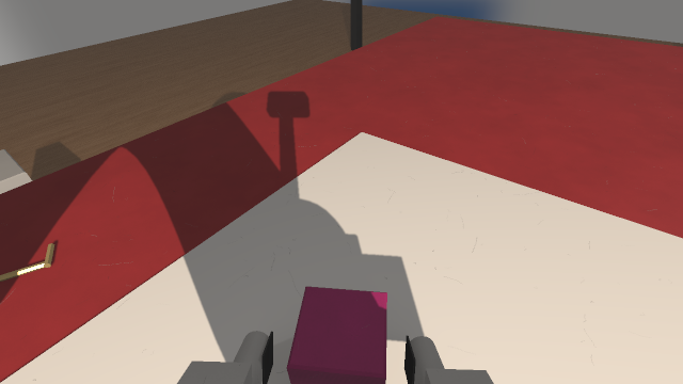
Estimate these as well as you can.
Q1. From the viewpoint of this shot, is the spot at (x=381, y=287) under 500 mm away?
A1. Yes

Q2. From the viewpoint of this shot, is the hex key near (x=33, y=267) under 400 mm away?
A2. Yes

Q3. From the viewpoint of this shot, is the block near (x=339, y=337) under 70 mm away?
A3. No

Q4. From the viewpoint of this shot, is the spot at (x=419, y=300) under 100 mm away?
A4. No

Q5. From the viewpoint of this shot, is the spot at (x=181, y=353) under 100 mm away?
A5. No

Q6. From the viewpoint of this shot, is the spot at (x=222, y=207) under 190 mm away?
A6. No

